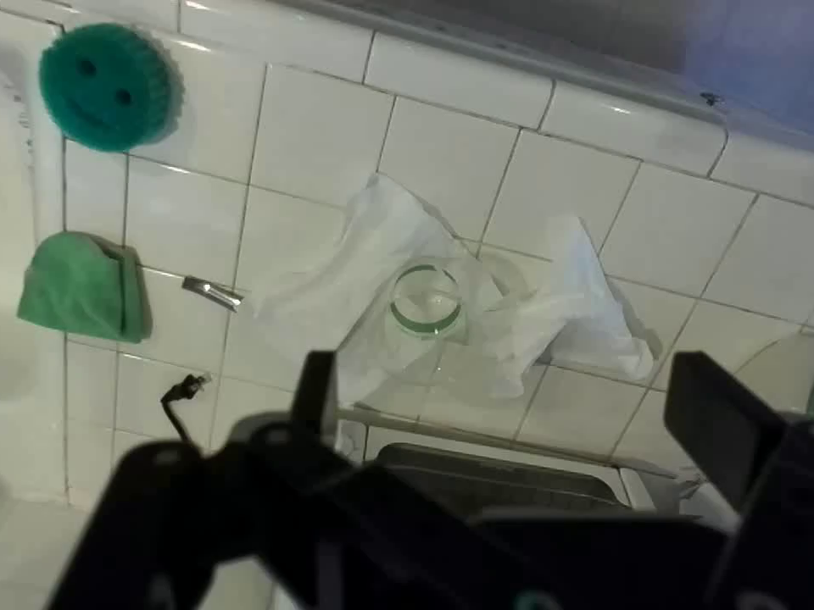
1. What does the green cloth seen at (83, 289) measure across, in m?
0.12 m.
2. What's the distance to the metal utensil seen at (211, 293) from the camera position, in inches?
25 in.
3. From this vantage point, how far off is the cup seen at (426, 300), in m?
0.62 m.
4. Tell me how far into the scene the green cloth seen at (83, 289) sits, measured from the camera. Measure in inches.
24 in.
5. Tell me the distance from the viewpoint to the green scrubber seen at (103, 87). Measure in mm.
502 mm.
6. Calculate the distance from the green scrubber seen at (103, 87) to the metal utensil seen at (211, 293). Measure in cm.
21 cm.
